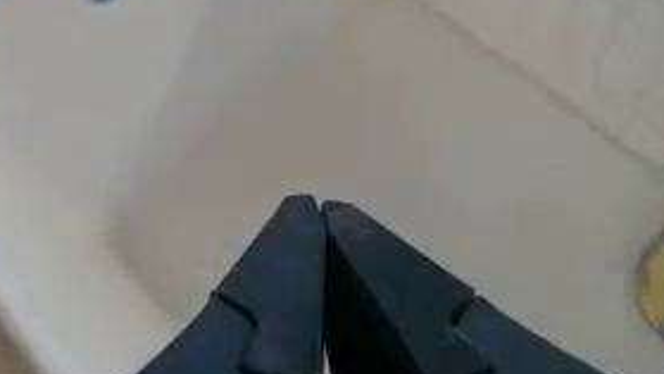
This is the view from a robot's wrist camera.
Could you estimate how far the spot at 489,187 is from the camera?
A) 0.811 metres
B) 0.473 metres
B)
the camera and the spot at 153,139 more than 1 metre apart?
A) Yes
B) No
B)
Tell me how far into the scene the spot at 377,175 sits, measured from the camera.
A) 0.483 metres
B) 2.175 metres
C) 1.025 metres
A)
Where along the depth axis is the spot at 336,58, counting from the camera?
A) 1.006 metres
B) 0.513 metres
B)
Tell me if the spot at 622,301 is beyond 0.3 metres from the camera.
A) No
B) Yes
B)
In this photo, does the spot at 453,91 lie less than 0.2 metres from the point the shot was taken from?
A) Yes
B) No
B)
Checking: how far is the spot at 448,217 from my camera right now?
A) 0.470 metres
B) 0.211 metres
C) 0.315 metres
A)
